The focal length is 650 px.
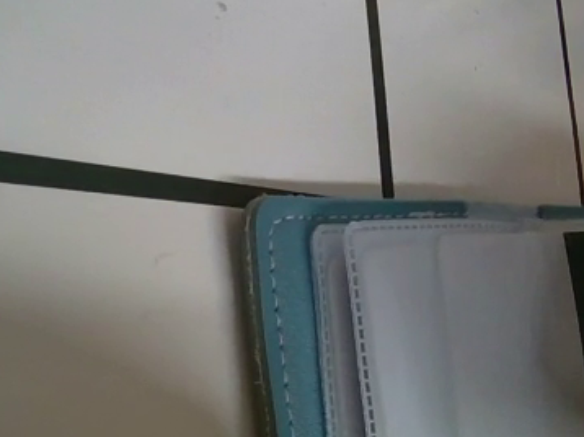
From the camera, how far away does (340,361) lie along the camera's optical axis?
0.100 metres

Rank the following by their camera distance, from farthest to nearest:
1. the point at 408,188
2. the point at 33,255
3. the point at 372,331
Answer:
the point at 408,188, the point at 372,331, the point at 33,255

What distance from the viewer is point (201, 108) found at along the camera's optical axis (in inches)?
4.06

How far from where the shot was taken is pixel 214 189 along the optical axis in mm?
102

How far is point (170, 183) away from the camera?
97 mm

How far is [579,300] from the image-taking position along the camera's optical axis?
134 mm

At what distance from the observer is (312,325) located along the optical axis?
10.0 centimetres

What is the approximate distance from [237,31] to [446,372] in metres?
0.068

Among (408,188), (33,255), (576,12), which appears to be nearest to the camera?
(33,255)

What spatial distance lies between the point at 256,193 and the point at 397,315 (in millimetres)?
31

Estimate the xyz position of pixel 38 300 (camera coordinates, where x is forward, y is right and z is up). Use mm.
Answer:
(79, -32, -10)

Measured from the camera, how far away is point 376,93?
13.7cm

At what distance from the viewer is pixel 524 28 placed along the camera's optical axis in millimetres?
193

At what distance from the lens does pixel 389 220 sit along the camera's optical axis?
11.0 centimetres

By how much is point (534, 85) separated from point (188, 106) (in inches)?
5.00

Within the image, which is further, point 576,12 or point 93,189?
point 576,12

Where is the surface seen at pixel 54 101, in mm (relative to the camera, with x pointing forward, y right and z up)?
(86, -31, 15)

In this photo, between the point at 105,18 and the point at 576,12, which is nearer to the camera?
the point at 105,18

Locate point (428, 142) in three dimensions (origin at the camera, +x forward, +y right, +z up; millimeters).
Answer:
(147, 30, 17)

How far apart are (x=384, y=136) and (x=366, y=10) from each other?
2.7 centimetres

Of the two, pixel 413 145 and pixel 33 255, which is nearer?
pixel 33 255

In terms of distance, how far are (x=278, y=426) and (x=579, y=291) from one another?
0.247 ft
